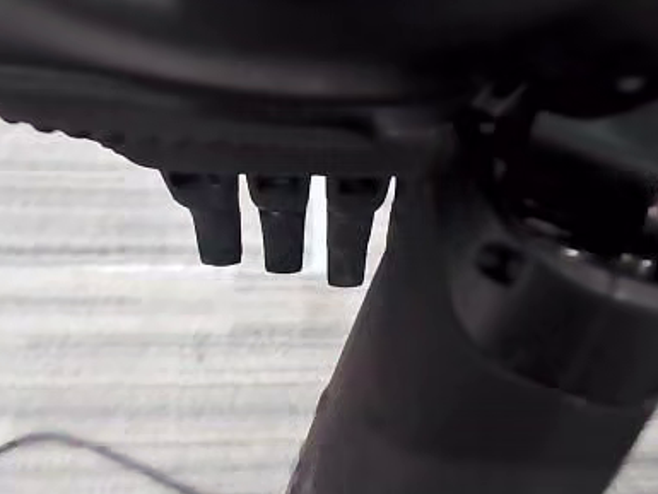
Prompt: what depth is the spot at pixel (52, 291) at
Response: Approx. 659 millimeters

Prompt: how far between the spot at pixel (199, 293) and the spot at pixel (182, 387)
Response: Approx. 118 millimeters

Prompt: Determine the distance from the spot at pixel (74, 404) to the spot at pixel (329, 93).
Response: Approx. 667 millimeters

Prompt: Can you tell me whether the spot at pixel (499, 202) or the spot at pixel (199, 293) is closer to the camera?
Response: The spot at pixel (499, 202)

Prompt: How far is the spot at pixel (520, 29) from me, looking through this camera?
Response: Approx. 48 millimeters

Prompt: The spot at pixel (329, 93) is how far from the camera?
Response: Approx. 56 millimeters

